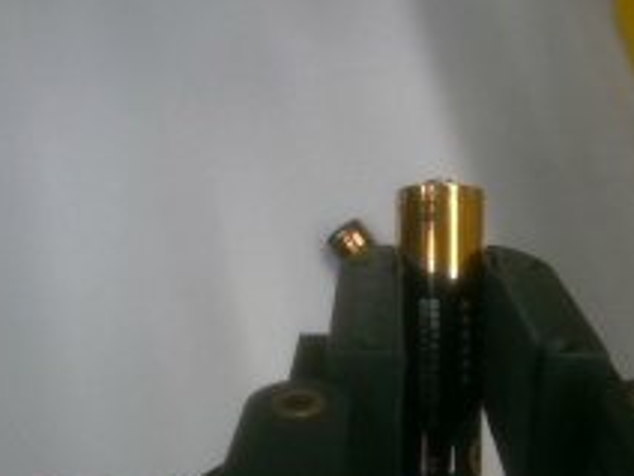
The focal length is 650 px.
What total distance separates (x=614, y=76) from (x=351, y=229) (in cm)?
13.8

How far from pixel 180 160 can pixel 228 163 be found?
0.016 metres

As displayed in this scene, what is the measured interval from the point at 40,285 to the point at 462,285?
15.9 centimetres

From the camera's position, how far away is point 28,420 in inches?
7.66

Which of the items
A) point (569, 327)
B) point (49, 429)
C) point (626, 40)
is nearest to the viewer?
point (569, 327)

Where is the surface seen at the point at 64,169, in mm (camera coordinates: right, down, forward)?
(-83, -23, 224)

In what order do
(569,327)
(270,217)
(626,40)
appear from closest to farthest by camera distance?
1. (569,327)
2. (270,217)
3. (626,40)

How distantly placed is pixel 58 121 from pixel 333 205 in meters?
0.098

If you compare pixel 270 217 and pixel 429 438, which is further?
pixel 270 217

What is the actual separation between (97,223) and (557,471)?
0.179m

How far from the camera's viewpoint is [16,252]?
0.213m

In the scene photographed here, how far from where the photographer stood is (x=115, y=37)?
0.245 m

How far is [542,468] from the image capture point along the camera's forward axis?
7.3 cm

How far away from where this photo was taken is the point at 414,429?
93 mm

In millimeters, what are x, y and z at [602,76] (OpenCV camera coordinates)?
(118, -67, 260)

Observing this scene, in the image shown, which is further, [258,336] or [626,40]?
[626,40]

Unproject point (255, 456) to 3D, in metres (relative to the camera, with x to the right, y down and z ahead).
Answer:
(-0.006, 0.021, 0.061)

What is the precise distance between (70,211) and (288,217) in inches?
2.78

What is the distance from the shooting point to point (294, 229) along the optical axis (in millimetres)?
224

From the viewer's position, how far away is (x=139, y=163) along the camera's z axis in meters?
0.228

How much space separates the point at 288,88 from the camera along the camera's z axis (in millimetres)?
244

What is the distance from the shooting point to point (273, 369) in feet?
0.675

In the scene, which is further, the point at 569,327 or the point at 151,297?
the point at 151,297
